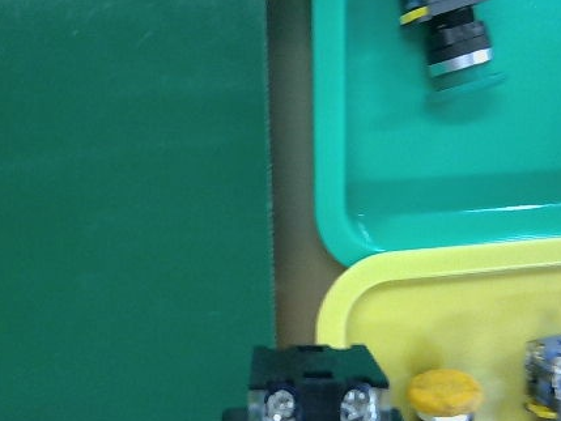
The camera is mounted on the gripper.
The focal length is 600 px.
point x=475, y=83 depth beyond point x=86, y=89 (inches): 2.5
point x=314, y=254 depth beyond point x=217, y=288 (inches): 3.1
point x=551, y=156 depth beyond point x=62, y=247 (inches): 4.3
